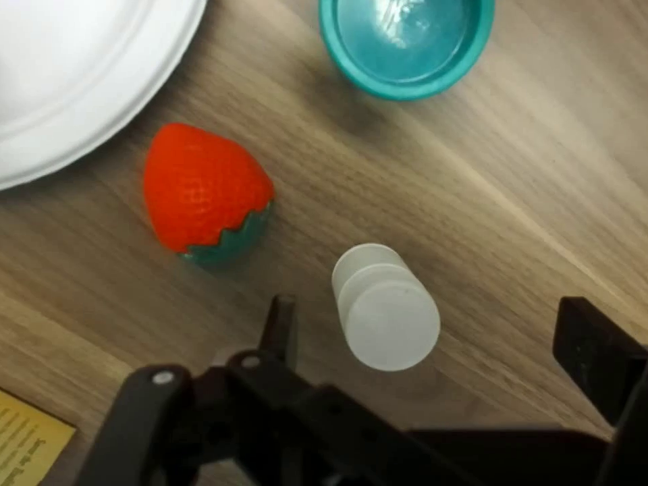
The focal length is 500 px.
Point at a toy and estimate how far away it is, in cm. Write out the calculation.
Location: (204, 188)
Endpoints: (143, 175), (266, 222)
Size in the image = sqrt((266 - 143)^2 + (222 - 175)^2) = 132 px
Physical size ≈ 4.5 cm
Distance = focal length * physical size / size in the image = 500 * 4.5 / 132 = 17.0 cm
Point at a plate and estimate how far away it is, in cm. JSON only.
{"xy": [50, 79], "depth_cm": 18.5}
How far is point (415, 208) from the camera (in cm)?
21.1
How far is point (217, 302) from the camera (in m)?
0.214
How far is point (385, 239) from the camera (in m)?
0.213
